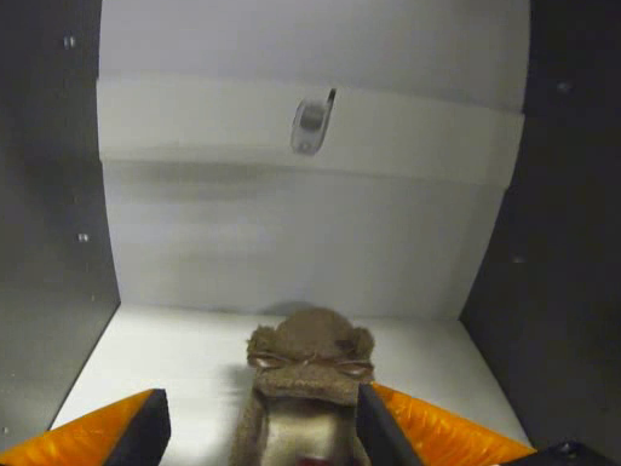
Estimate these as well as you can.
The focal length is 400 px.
1. The spot at pixel [17, 194] is how far from the camera?
That's 17.5 cm.
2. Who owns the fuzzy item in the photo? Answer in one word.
Unknown
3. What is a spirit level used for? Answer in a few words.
Checking if a surface is level
4. So how far away from us is the small metal fitting @ [312, 124] in this picture?
28.8 cm, roughly.
5. Which one is more in the foreground, the back panel @ [305, 21] or the spot at pixel [251, 308]?
Looks like the back panel @ [305, 21].
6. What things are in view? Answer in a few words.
Brown plush toy, orange gripper fingers, pale back wall, dark side walls
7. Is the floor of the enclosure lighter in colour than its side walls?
Yes, the floor is white and the side walls are dark.
